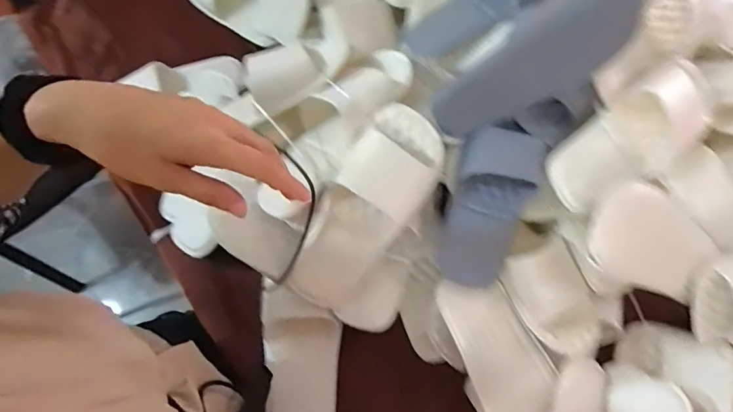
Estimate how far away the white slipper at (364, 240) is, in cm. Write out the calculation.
Edge pixels: (425, 119), (302, 295)
Actual span across the view ≈ 26.1 cm
Span in the image = √((425 − 302)² + (295 − 119)²) = 215 px
Focal length ≈ 450 px
Distance from the camera = focal length × actual span ÷ span in the image = 450 × 26.1 ÷ 215 = 54.6 cm
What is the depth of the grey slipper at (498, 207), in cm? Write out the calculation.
Edge pixels: (509, 129), (471, 287)
Actual span across the view ≈ 20.5 cm
Span in the image = √((509 − 471)² + (287 − 129)²) = 163 px
Distance from the camera = focal length × actual span ÷ span in the image = 450 × 20.5 ÷ 163 = 56.6 cm
